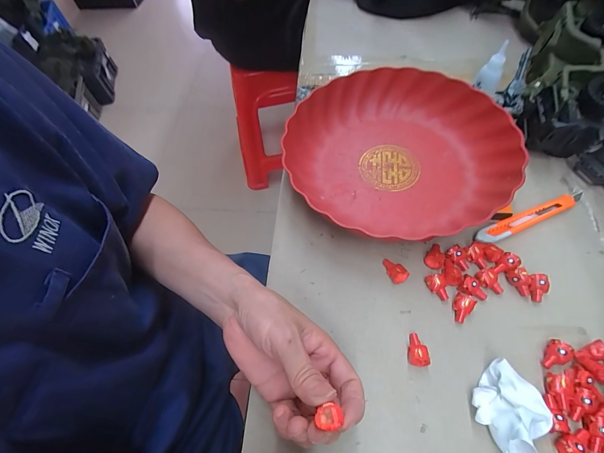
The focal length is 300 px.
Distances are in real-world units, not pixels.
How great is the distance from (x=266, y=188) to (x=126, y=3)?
1703 millimetres

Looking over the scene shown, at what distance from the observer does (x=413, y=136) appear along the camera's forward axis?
15.38 inches

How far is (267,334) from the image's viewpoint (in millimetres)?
215

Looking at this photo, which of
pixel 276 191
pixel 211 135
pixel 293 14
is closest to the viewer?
pixel 293 14

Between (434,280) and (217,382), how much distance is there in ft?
0.979

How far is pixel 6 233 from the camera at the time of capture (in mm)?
168

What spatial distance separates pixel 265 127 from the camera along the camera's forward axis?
1444mm

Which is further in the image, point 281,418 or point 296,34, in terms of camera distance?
point 296,34

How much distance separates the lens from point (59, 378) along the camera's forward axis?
7.37 inches

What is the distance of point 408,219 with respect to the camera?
1.092 ft

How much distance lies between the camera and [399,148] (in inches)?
14.91

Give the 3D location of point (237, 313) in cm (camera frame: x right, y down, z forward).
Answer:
(-5.1, 6.9, 23.9)

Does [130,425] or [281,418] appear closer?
[281,418]

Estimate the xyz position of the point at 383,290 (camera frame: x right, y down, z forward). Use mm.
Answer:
(80, 63, 298)

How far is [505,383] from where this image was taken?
230 mm

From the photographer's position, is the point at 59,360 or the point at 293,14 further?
the point at 293,14

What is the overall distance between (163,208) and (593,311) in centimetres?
43.8

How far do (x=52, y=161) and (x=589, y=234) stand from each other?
1.571 feet

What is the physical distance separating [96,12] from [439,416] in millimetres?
2784

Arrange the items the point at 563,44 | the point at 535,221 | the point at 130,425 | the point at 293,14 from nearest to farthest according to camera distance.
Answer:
the point at 130,425
the point at 535,221
the point at 563,44
the point at 293,14

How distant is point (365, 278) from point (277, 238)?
0.103 meters

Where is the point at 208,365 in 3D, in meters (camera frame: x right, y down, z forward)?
(-0.123, 0.183, 0.396)

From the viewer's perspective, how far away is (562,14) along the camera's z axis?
36.1 centimetres
